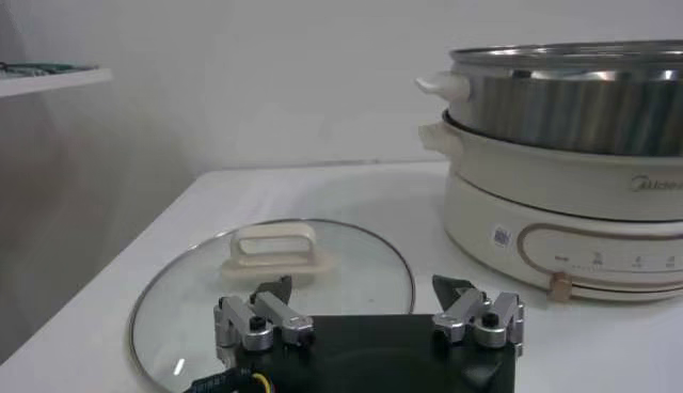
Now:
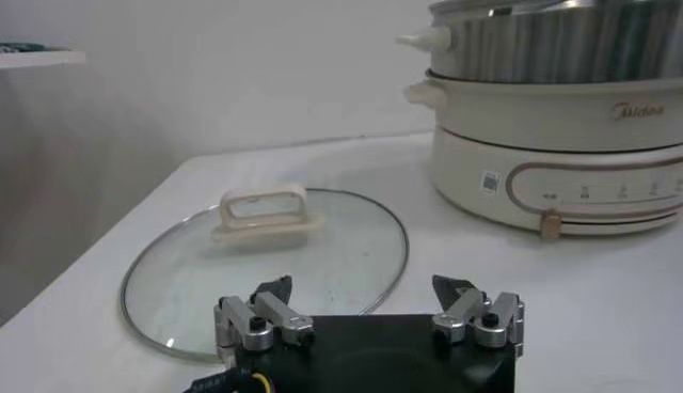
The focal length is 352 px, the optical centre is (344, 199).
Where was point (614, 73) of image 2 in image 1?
[631, 147]
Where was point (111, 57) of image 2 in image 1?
[136, 73]
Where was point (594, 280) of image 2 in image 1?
[602, 352]
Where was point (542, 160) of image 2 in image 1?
[555, 223]
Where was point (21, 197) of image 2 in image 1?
[43, 201]
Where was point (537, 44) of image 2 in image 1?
[556, 110]
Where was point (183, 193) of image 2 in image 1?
[196, 215]
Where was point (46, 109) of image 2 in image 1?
[72, 119]
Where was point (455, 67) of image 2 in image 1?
[472, 119]
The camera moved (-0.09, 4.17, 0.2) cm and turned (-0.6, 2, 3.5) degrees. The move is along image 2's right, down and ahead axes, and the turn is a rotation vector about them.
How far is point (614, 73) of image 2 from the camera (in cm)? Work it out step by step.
Same point in image 1: (631, 147)
Lens distortion: small
Corrected for the turn = (631, 147) rotated by (0.6, -2, -3.5) degrees = (608, 128)
Parallax in y = 128 − 73 = 55 px
Pixels from centre = 128 − 199 = -71 px
Depth = (focal length × move down − pixels from centre × move ahead) / parallax = (352 × 4.17 − (-71) × 0.2) / 55 = (1467.84 − (-14.2)) / 55 = 1482.04 / 55 = 26.9 cm
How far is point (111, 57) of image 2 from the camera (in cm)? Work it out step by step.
Same point in image 1: (136, 73)
Lens distortion: small
Corrected for the turn = (136, 73) rotated by (0.6, -2, -3.5) degrees = (111, 80)
Parallax in y = 80 − 57 = 23 px
Pixels from centre = 80 − 199 = -119 px
Depth = (focal length × move down − pixels from centre × move ahead) / parallax = (352 × 4.17 − (-119) × 0.2) / 23 = (1467.84 − (-23.8)) / 23 = 1491.64 / 23 = 64.9 cm
